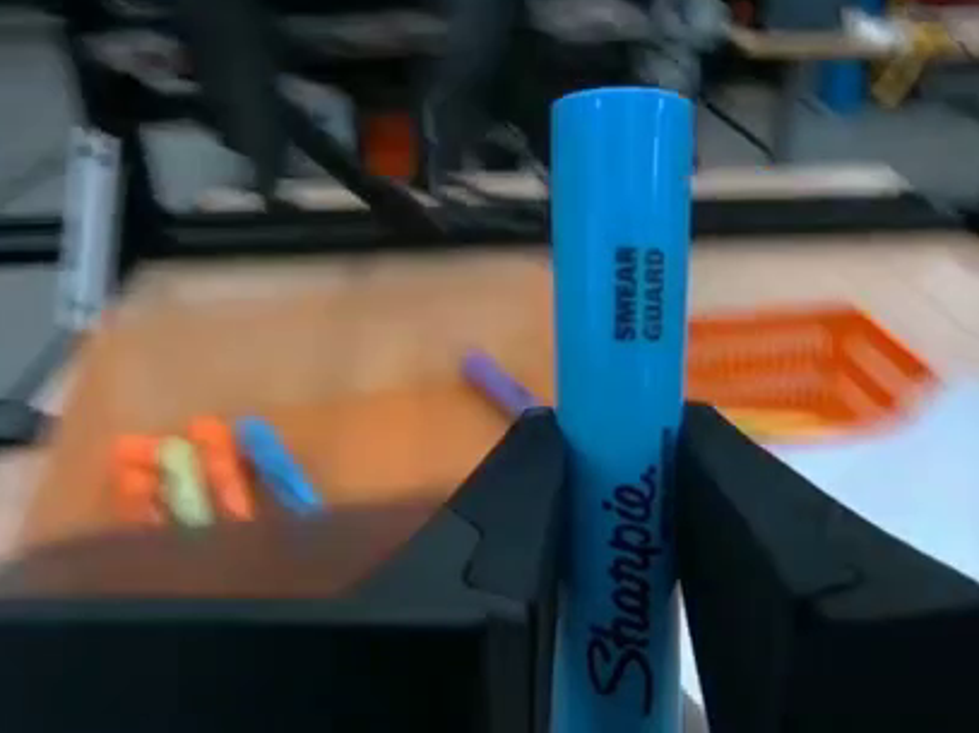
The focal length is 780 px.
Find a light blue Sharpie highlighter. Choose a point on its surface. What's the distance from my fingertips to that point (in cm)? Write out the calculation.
Where the fingertips would meet: pixel (604, 437), depth ≈ 10.9 cm
Light blue Sharpie highlighter: pixel (614, 388), depth ≈ 9.2 cm
Ahead = object depth - fingertip depth = 9.2 - 10.9 = -1.7 cm
Right of the fingertips ≈ 0.0 cm
Down from the fingertips ≈ -0.9 cm
Total distance = √(ahead² + right² + down²) = √((-1.7)² + 0.0² + (-0.9)²) = 1.9 cm
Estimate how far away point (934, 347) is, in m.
0.52
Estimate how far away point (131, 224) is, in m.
0.60
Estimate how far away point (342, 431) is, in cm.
43.3
